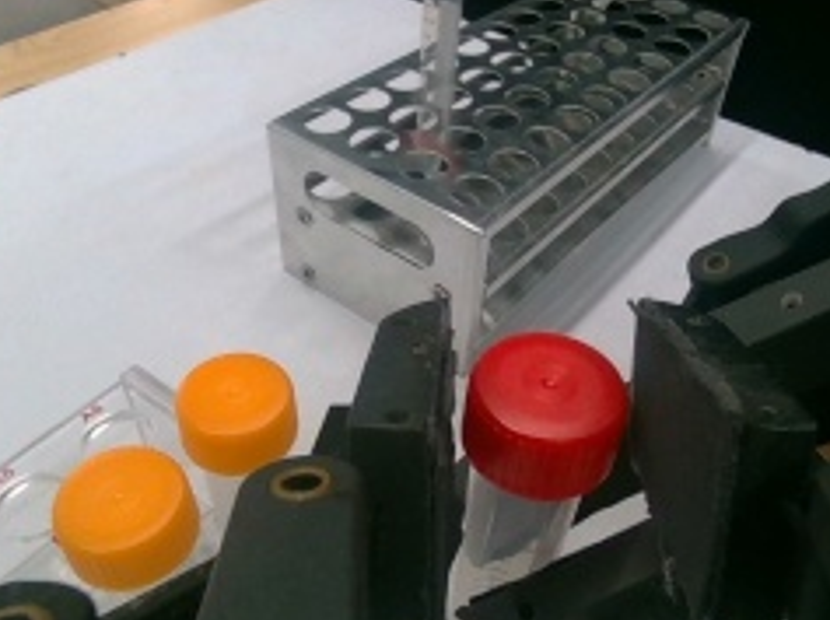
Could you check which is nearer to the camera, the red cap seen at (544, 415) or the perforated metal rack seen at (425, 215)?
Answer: the red cap
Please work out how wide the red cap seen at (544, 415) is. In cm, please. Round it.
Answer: 2 cm
